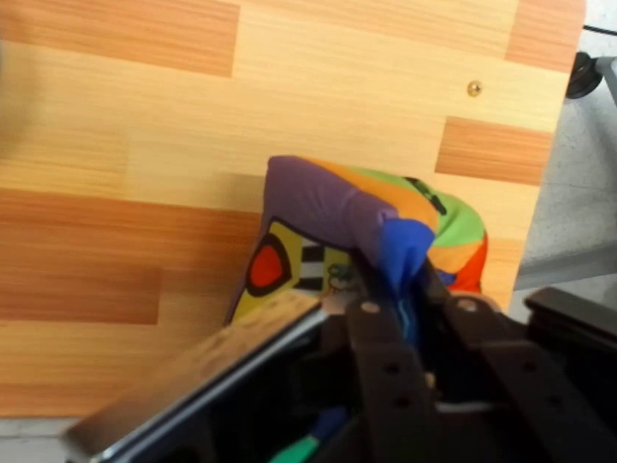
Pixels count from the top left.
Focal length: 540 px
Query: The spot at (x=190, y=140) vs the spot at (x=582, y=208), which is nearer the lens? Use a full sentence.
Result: Of the spot at (x=582, y=208) and the spot at (x=190, y=140), the one nearer the lens is the spot at (x=190, y=140).
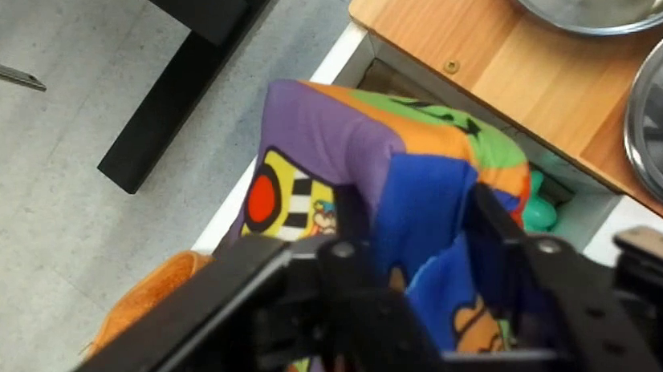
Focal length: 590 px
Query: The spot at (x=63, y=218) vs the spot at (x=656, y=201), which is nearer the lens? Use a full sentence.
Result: Of the spot at (x=656, y=201) and the spot at (x=63, y=218), the one nearer the lens is the spot at (x=656, y=201).
